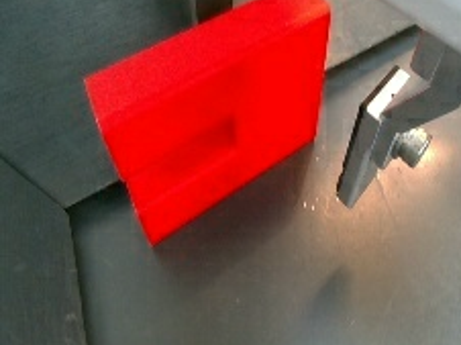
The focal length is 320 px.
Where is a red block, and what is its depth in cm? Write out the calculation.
Pixel: (196, 115)
Endpoints: (115, 162), (322, 65)
Span in pixels = √((322 - 115)² + (162 - 65)²) = 229 px
Real span ≈ 9.8 cm
Depth = focal length · real span / span in pixels = 320 · 9.8 / 229 = 13.7 cm
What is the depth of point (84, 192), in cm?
15.8
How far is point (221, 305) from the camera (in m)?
0.141
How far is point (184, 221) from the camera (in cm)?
15.9
